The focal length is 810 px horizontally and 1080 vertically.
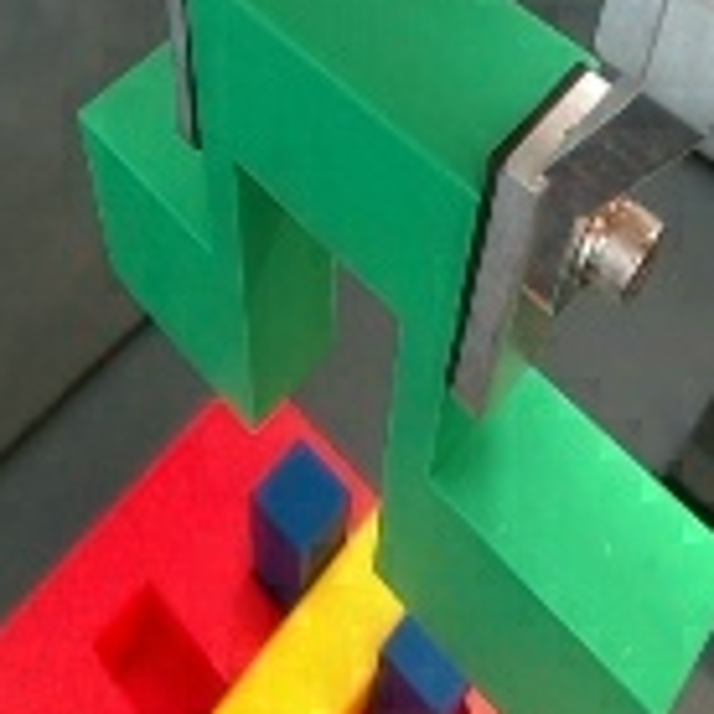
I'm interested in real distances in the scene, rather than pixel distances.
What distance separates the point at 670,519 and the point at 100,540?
0.28 m

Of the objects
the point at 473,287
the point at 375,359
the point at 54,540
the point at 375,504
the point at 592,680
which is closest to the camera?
the point at 473,287

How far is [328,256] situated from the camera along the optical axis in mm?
212

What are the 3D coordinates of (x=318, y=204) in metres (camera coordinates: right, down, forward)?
(-0.007, -0.021, 0.147)

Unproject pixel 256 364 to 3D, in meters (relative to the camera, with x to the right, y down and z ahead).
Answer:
(-0.026, 0.002, 0.206)

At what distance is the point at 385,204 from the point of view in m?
0.13

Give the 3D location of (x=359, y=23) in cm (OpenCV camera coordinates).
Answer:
(0.0, -4.2, 13.6)

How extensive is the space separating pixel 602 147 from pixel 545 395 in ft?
0.26

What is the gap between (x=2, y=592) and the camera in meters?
0.41

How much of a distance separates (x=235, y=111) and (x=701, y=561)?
0.11m

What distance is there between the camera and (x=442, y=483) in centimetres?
16.6

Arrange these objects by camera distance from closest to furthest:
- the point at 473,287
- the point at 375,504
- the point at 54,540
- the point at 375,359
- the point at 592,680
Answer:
the point at 473,287, the point at 592,680, the point at 375,504, the point at 54,540, the point at 375,359

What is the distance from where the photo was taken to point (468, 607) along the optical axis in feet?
0.58

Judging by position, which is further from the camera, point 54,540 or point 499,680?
point 54,540

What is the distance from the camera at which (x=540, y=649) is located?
164 mm

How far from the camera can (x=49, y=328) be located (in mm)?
452

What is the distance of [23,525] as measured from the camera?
42.6 centimetres

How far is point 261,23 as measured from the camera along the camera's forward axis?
136 millimetres

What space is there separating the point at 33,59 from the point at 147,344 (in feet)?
0.45

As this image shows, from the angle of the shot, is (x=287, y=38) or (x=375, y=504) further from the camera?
(x=375, y=504)

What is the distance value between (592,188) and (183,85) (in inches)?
3.47

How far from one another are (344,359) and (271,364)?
285 millimetres

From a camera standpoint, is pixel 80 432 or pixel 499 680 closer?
pixel 499 680
